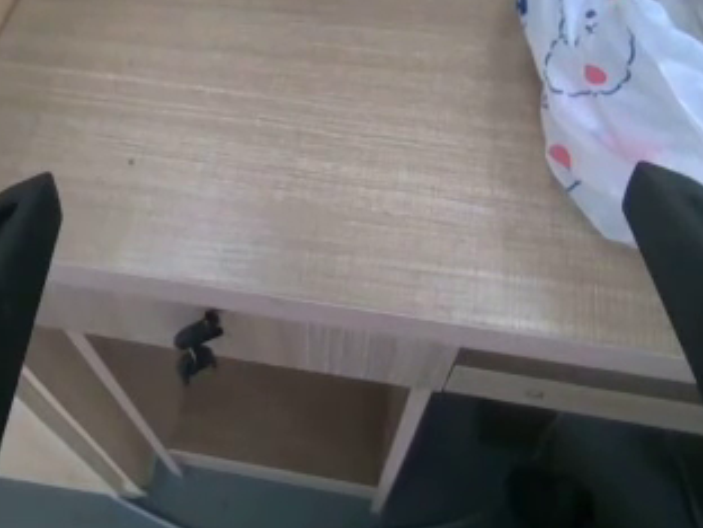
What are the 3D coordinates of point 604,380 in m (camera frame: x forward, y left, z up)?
(0.469, -0.151, -0.070)

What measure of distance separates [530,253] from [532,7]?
0.139 metres

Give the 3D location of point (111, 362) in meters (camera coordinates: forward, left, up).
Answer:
(0.658, 0.220, -0.090)

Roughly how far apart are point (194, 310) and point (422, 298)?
140mm

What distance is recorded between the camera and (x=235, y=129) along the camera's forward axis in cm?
42.9

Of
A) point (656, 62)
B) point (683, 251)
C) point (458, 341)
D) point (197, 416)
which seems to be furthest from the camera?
point (197, 416)

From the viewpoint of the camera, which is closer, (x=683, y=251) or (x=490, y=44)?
(x=683, y=251)

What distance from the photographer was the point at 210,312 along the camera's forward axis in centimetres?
42.1

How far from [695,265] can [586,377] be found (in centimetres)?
37.3

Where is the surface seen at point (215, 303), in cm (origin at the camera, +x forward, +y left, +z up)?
(39.9, 7.5, -2.2)

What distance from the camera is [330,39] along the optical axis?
18.43 inches

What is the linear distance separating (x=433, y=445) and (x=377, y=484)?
185 millimetres

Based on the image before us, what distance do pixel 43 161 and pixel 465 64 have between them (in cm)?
26.3

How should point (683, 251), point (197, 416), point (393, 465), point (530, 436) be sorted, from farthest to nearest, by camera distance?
1. point (530, 436)
2. point (197, 416)
3. point (393, 465)
4. point (683, 251)

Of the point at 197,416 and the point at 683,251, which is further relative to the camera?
the point at 197,416

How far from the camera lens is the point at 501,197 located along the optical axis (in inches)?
16.49

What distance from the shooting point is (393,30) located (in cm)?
47.6

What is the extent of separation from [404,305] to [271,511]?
723mm

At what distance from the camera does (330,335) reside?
45.3 centimetres

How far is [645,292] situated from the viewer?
398 millimetres

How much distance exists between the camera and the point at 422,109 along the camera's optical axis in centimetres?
44.5

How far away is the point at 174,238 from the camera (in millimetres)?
392

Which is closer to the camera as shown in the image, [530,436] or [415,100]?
[415,100]
